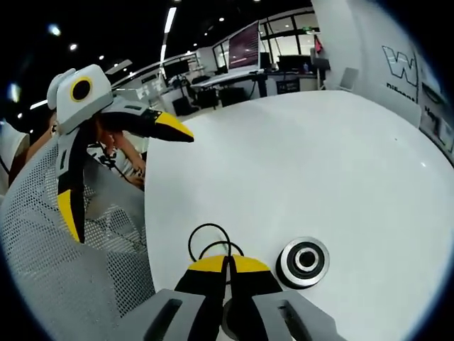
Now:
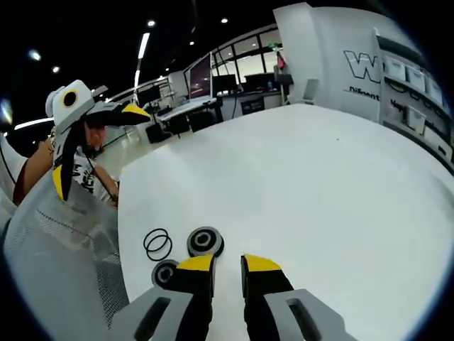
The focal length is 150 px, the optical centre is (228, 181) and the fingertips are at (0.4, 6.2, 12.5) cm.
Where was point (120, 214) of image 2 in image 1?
[147, 196]
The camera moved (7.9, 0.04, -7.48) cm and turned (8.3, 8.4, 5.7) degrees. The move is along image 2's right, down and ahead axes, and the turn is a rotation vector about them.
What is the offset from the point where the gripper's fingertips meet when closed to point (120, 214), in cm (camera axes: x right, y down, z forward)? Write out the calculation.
In image 1: (147, 196)
Lens distortion: too large to triangulate
Depth by eye ≈ 24.7 cm
Right of the camera ≈ -22.3 cm
Down from the camera ≈ 7.0 cm
From the fingertips = (right, down, depth) − fingertips = (-22.3, 7.0, 24.7) − (0.4, 6.2, 12.5) = (-22.7, 0.8, 12.2) cm
Between the fingers? no
